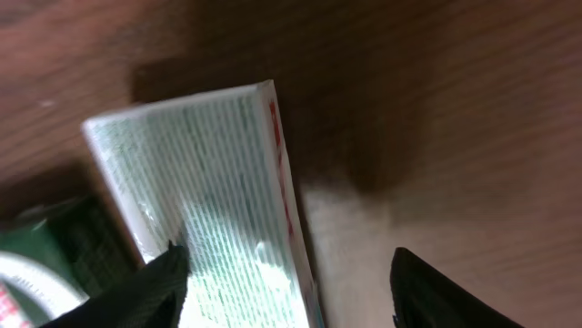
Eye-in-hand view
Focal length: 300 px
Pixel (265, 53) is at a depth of 3.7 inches.
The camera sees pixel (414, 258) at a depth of 3.5 inches.
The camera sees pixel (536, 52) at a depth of 3.5 inches.
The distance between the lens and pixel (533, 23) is 3.4 inches.
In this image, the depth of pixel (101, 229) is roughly 4.4 inches.
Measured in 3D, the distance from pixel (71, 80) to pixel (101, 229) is 2.1 inches.
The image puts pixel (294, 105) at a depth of 3.8 inches.
